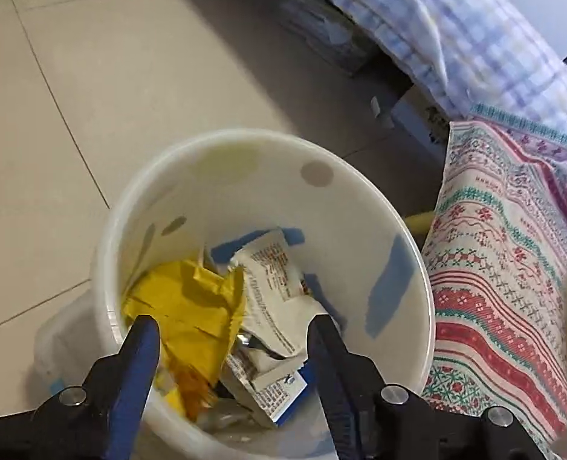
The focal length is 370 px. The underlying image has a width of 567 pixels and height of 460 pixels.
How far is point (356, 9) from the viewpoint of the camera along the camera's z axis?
55.5 cm

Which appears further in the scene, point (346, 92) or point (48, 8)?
point (346, 92)

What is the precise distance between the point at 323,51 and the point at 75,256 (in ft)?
2.530

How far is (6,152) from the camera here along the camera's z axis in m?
0.411

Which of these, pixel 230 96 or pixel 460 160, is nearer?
pixel 460 160

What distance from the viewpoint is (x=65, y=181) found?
44.3 cm

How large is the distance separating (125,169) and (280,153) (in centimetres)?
35.6

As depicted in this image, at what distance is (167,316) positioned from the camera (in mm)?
237

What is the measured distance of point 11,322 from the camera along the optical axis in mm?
339

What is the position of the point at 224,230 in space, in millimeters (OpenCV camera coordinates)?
(-45, 1, 282)

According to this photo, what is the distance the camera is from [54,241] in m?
0.405

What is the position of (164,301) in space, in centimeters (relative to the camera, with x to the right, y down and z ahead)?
(-8.3, 5.1, 24.9)

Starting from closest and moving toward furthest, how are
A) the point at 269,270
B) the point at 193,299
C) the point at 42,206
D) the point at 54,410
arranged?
the point at 54,410 → the point at 193,299 → the point at 269,270 → the point at 42,206

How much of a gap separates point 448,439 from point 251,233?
23.7cm

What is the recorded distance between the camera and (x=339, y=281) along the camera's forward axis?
27.0cm

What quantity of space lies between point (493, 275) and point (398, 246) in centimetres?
10.4

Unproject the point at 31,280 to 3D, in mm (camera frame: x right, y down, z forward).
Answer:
(-302, 62, 370)

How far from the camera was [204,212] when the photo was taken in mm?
256

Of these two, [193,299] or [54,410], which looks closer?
[54,410]

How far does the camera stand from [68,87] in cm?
50.3

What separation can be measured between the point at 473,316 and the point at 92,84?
2.032 feet

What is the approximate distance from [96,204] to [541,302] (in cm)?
53.1

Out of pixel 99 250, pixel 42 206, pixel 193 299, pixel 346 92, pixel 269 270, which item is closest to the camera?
pixel 99 250
